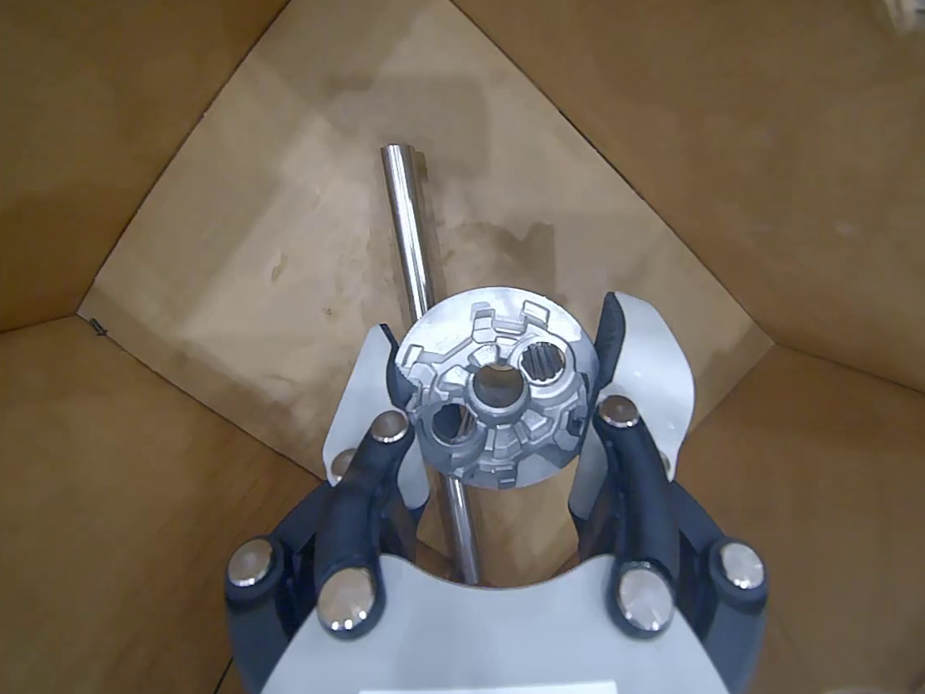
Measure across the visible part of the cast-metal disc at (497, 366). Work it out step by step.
True span ≈ 5.6 cm
Endpoints: (479, 289), (526, 485)
Apparent span = sqrt((526 - 479)^2 + (485 - 289)^2) = 202 px
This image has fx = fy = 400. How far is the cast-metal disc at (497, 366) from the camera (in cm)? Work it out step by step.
Distance from the camera = focal length * true span / apparent span = 400 * 5.6 / 202 = 11.1 cm
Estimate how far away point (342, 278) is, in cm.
18.9
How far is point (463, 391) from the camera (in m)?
0.108
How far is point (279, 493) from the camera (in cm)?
18.7
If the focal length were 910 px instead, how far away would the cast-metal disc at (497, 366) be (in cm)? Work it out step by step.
Distance from the camera = focal length * true span / apparent span = 910 * 5.6 / 202 = 25.2 cm
